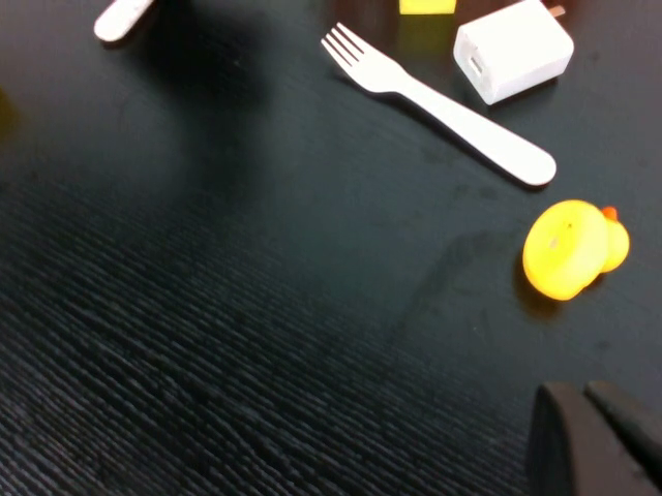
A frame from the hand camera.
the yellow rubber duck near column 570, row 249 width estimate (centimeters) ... 4.0
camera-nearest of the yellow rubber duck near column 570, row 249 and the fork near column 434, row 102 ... yellow rubber duck
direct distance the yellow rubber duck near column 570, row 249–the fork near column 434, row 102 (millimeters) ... 124
